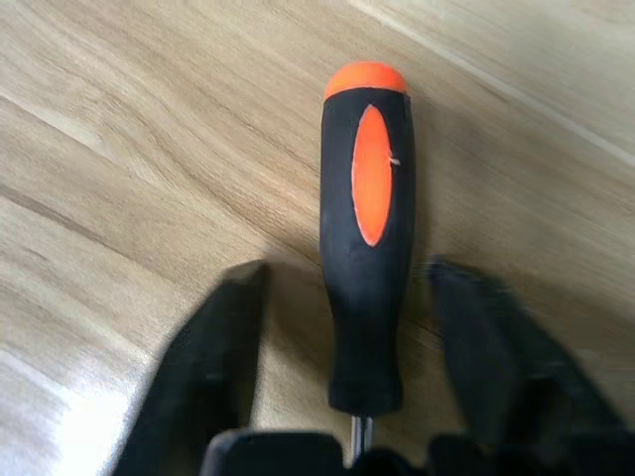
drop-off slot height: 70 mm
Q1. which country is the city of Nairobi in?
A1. Nairobi is in Kenya.

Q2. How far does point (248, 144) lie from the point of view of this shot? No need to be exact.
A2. 11 cm

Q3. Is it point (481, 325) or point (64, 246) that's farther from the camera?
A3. Point (64, 246)

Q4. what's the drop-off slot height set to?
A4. The drop-off slot height is 70 mm.

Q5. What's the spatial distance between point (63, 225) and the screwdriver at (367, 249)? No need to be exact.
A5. 9 cm

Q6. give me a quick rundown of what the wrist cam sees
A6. A screwdriver with a black and orange handle is lying with its shaft pointing toward the bottom of the frame. Two blurry dark gripper fingers sit on either side of it. Everything is over a light brown wood-grain surface with a bright glare spot at the lower left.

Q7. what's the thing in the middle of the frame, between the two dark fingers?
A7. a screwdriver

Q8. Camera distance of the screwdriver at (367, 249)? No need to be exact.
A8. 9 cm

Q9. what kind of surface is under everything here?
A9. It's a light brown surface with a wood-grain look.

